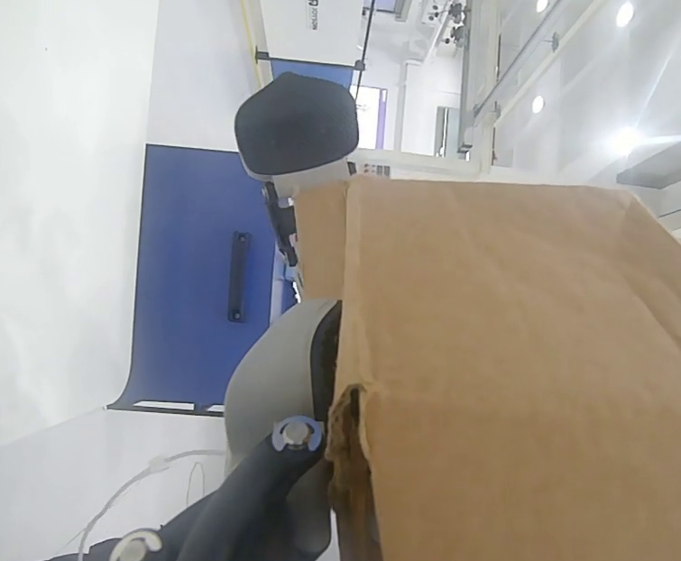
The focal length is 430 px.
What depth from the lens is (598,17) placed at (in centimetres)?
494.8

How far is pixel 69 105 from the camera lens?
43.8 cm

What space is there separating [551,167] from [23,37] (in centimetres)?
677.4

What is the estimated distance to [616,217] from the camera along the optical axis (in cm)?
11.3

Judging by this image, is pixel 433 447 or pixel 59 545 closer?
pixel 433 447

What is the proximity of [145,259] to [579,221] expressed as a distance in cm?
63.5

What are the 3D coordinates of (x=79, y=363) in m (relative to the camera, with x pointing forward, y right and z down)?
(0.462, -0.284, 0.088)

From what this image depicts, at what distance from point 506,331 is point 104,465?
2.290 m

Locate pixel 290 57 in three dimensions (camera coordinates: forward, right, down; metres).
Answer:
(4.611, -0.493, -2.211)

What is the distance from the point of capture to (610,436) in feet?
0.217

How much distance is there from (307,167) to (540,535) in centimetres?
18.7

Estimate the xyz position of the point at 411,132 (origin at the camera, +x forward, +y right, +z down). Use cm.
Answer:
(706.3, 111.6, -229.5)

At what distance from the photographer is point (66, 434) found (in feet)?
5.242

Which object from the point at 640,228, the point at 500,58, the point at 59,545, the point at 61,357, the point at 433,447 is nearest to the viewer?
the point at 433,447

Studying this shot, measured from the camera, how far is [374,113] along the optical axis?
699.1 cm

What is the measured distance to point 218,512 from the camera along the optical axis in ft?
0.235

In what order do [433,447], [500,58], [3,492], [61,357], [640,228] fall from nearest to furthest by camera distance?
1. [433,447]
2. [640,228]
3. [61,357]
4. [3,492]
5. [500,58]

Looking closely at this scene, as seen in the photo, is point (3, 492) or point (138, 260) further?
point (3, 492)

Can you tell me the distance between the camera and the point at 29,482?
4.478 ft

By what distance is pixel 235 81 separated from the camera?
13.690ft

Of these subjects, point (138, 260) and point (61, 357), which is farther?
point (138, 260)

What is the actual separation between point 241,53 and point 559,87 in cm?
409.8

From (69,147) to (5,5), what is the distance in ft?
0.420
